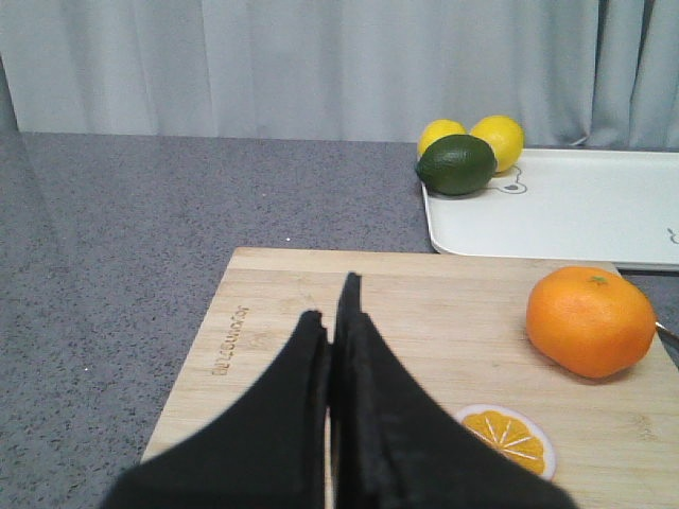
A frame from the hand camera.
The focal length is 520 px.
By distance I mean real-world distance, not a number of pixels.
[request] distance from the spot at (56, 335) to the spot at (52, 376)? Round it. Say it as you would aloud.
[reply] four centimetres
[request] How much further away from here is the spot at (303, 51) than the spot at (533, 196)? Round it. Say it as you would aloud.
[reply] eleven centimetres
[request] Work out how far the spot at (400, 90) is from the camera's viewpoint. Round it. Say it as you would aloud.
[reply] seventy-two centimetres
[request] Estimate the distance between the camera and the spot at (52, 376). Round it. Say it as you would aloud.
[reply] thirty-six centimetres
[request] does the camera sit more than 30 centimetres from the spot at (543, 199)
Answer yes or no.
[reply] yes
